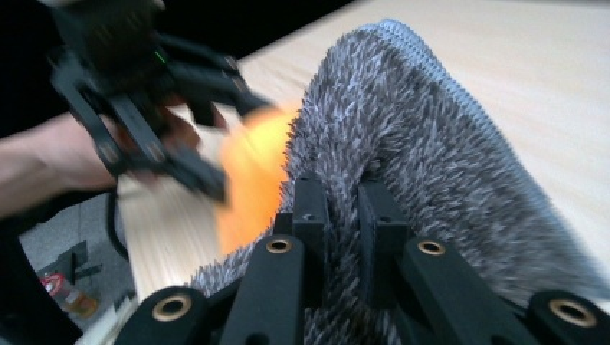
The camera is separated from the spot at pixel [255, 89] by 46 centimetres.
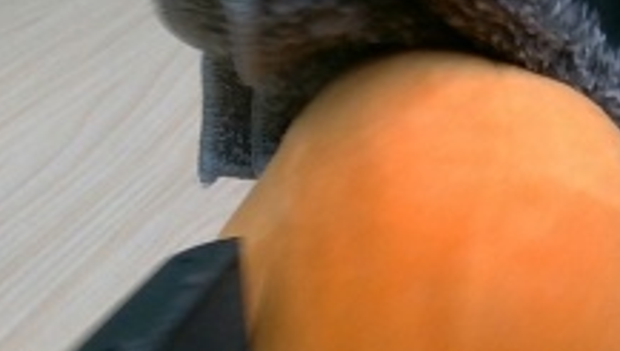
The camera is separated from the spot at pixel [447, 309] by 9 centimetres.
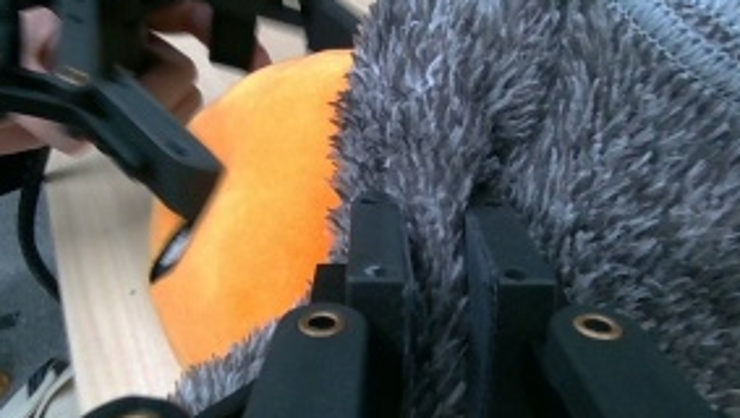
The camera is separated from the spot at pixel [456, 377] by 9 centimetres.
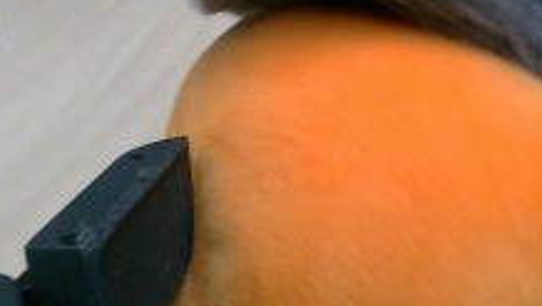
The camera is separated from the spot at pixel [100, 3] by 43 centimetres.
